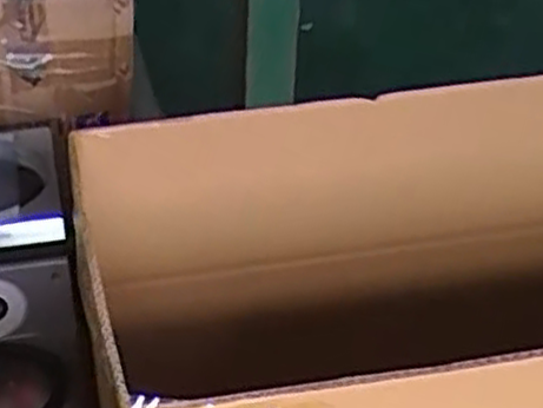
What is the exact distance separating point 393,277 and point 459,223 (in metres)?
0.075

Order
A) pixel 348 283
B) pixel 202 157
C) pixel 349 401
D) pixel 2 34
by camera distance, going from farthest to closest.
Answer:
pixel 2 34 > pixel 348 283 > pixel 202 157 > pixel 349 401

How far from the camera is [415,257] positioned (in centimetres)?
81.1

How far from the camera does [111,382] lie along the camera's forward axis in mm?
460

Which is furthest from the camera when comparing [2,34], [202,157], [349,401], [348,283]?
[2,34]

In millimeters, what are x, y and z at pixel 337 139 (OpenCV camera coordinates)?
(51, -50, 717)

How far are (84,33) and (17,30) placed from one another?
3.76 inches

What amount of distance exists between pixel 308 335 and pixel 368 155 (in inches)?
7.27

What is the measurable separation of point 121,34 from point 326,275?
39.5cm

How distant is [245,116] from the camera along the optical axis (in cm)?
68.2

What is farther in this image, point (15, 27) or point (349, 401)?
point (15, 27)

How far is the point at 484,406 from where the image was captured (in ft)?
1.621

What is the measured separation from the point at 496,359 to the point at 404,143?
0.293m

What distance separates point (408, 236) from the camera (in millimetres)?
794

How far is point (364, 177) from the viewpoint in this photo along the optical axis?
747 mm

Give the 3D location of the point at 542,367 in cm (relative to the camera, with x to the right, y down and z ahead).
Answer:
(14.1, 8.5, 47.8)

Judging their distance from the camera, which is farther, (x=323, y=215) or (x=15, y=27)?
(x=15, y=27)

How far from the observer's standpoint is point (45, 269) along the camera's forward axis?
77.3 centimetres

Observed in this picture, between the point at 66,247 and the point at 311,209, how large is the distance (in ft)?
0.718

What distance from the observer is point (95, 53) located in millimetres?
1013

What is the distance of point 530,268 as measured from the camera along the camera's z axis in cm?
84.3

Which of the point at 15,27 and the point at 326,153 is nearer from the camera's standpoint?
the point at 326,153

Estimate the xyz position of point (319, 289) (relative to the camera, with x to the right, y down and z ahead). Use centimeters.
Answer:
(4.3, 7.7, 80.8)
